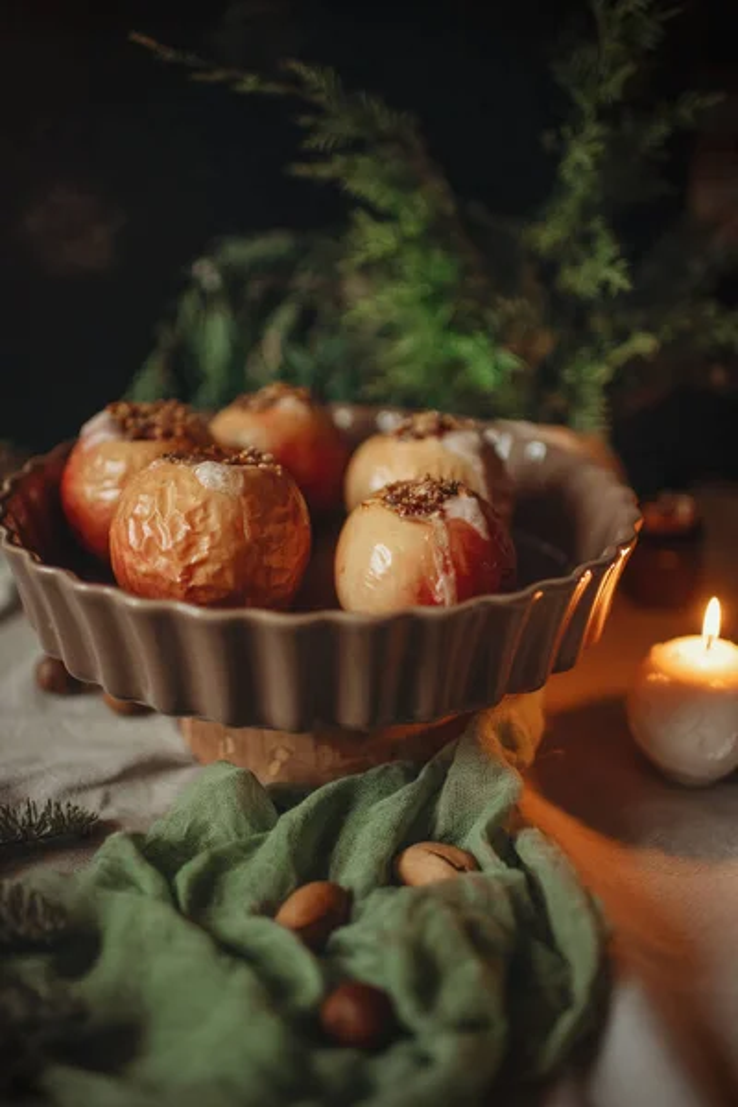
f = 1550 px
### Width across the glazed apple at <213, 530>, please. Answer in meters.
0.071

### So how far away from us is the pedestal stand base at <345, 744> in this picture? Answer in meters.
0.589

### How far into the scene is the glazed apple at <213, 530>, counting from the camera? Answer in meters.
0.552

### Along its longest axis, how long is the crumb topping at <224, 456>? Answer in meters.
0.044

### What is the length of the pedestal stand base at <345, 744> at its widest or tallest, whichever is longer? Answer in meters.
0.132

